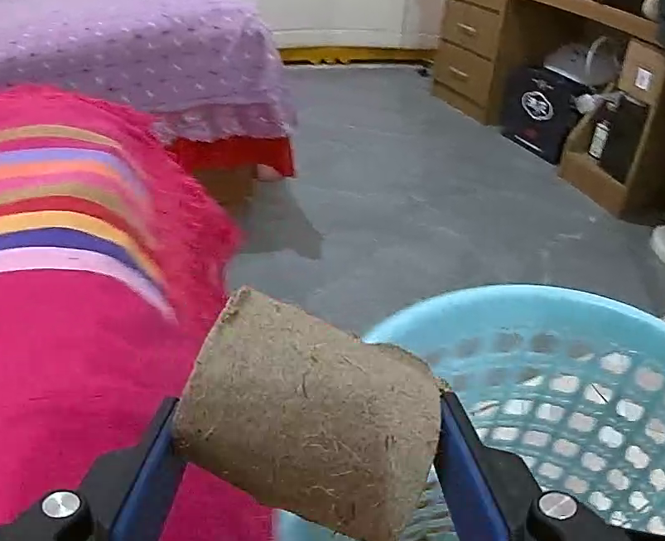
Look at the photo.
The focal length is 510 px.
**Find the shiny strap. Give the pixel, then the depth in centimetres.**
Not in frame.

